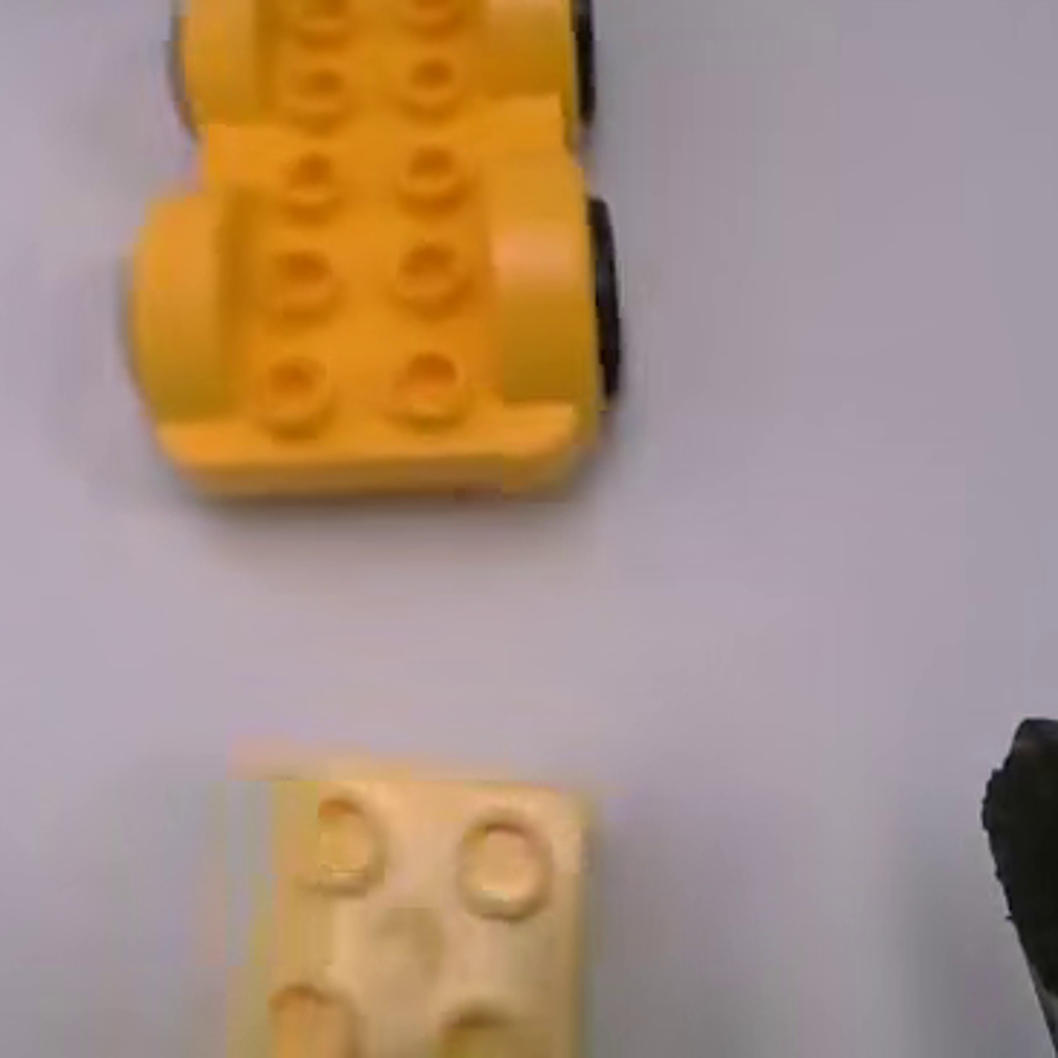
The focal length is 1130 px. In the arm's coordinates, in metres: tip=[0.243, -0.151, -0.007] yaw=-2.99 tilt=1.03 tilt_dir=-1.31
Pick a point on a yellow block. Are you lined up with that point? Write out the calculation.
Yellow block: at (417, 917)
Going straight down, the gripper lands at: (472, 822)
Error right in the picture ≈ -0.005 m
Error up in the picture ≈ -0.008 m
Picture right, in the arm's axes = (cos(yaw), sin(yaw)) = (cos(-2.99), sin(-2.99)) = (-0.989, -0.151)
Picture up, in the arm's axes = (-sin(yaw), cos(yaw)) = (0.151, -0.989)
Move = error right · picture right + error up · picture up = -0.005 · (-0.989, -0.151) + (-0.008) · (0.151, -0.989) = (0.004, 0.009) m
Target = tip + move = (0.243, -0.151) + (0.004, 0.009) = (0.247, -0.142) m
Distance to move = √(0.004² + 0.009²) = 0.010 m
Lined up (within 0.02 m)? 0.010 < 0.02, so yes
